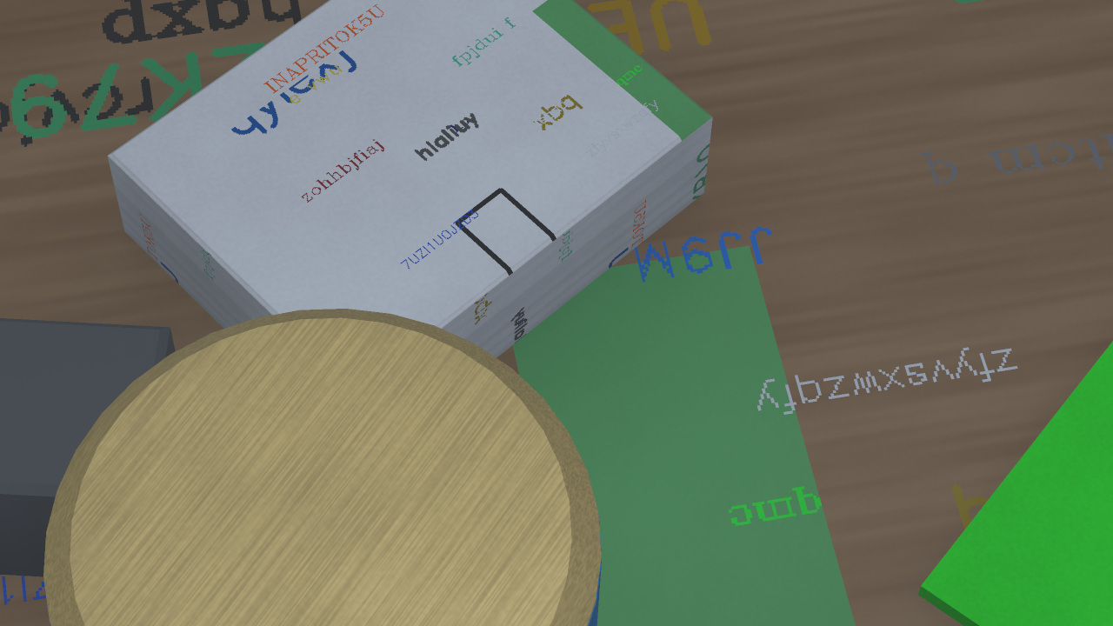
Is the box @ (416, 166) in excess of 0.96 m from the lens? Return JSON. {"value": false}
Is the point at (43, 341) in excess of 0.66 m from the lens? Return JSON. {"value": false}
Is the point at (996, 163) in excess of 0.4 m from the lens? Return JSON. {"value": true}
Is the point at (1004, 320) in excess of 1 m from the lens? Return JSON. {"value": false}
Is the point at (936, 240) in excess of 1 m from the lens? Return JSON. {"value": false}
Is the point at (124, 167) in excess of 0.9 m from the lens? Return JSON. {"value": false}
What's the depth to the point at (261, 329), in m? Return JSON. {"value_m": 0.354}
